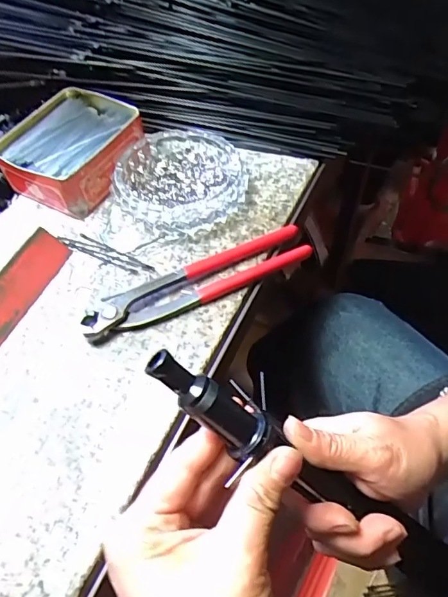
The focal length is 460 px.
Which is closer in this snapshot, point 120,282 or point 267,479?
point 267,479

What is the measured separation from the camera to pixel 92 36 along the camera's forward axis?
473 mm

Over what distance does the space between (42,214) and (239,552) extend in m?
0.377

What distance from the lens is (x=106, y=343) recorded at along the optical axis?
362 mm

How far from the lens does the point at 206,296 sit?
377 millimetres

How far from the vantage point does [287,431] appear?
0.768ft

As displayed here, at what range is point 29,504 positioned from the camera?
0.297 meters

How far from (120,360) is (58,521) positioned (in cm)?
11.5

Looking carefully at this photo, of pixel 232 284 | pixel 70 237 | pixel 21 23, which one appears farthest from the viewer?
pixel 21 23

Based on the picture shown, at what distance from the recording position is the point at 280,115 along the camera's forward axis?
0.459 metres

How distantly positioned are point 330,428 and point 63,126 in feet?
1.303

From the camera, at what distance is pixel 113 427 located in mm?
323

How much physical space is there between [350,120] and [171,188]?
0.610 feet

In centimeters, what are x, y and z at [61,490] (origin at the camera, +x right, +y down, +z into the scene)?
(-10.6, 12.5, 30.1)

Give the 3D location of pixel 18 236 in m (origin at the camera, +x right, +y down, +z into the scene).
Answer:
(-0.198, -0.060, 0.444)

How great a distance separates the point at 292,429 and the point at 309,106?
13.16 inches

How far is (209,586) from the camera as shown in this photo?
17.8cm

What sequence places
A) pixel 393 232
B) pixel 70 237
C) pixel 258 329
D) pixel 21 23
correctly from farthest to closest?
pixel 393 232 > pixel 258 329 > pixel 21 23 > pixel 70 237

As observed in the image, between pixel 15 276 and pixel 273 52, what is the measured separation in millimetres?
330

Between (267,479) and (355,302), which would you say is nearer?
(267,479)

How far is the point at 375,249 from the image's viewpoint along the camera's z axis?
4.567 feet

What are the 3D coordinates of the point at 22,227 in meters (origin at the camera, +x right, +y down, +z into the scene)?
(-0.197, -0.069, 0.448)

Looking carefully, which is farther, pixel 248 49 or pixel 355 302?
pixel 355 302
